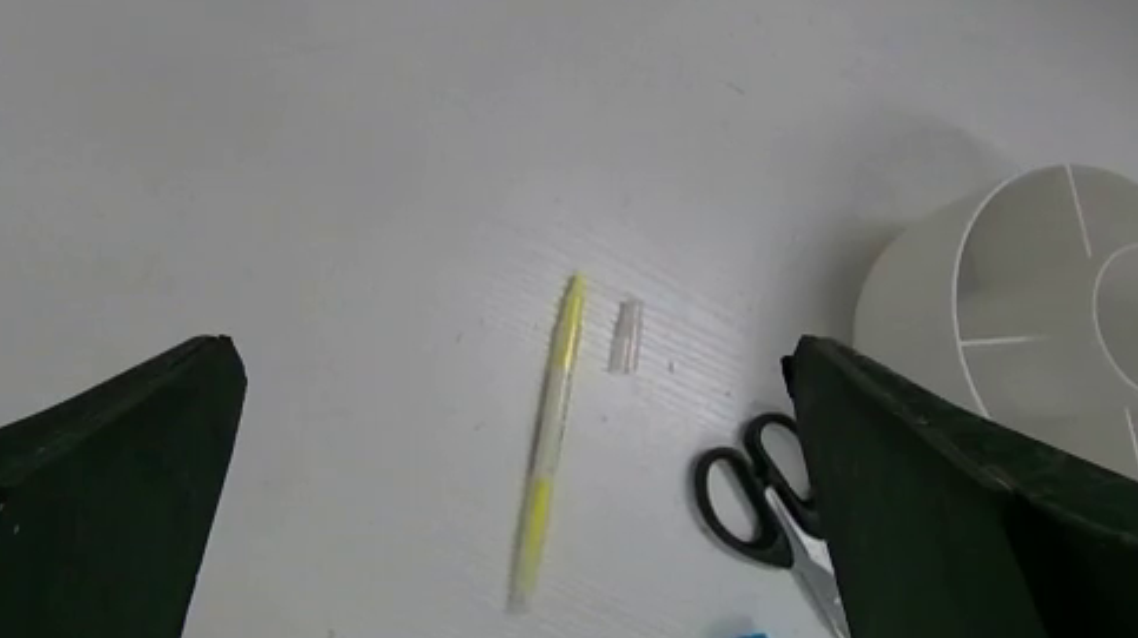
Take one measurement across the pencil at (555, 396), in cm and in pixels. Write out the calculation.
Physical span ≈ 14.5 cm
Edge pixels: (518, 611), (577, 275)
Span in pixels = √((577 − 518)² + (611 − 275)²) = 341 px
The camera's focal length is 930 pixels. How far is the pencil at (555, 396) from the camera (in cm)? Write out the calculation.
Depth = focal length × physical span / span in pixels = 930 × 14.5 / 341 = 39.5 cm
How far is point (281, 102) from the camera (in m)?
0.406
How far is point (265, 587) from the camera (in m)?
0.357
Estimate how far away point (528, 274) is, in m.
0.415
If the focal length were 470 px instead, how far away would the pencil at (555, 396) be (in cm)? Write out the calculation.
Depth = focal length × physical span / span in pixels = 470 × 14.5 / 341 = 20.0 cm
